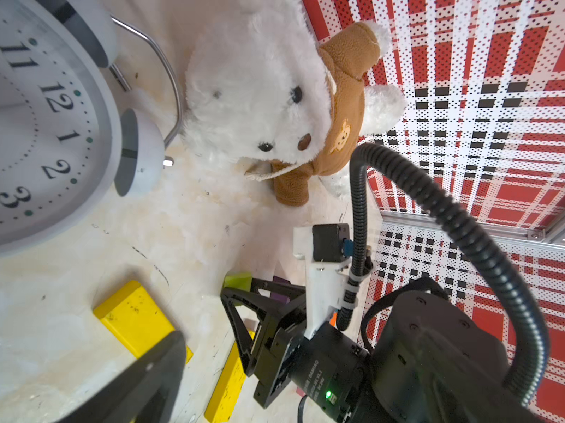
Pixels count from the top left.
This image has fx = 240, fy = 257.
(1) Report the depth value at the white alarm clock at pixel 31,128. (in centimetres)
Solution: 11.0 cm
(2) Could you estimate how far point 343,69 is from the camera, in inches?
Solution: 9.2 in
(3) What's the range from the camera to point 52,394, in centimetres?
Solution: 16.2 cm
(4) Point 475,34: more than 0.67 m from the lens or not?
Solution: no
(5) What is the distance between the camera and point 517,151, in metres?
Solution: 0.432 m
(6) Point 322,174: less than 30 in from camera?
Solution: yes
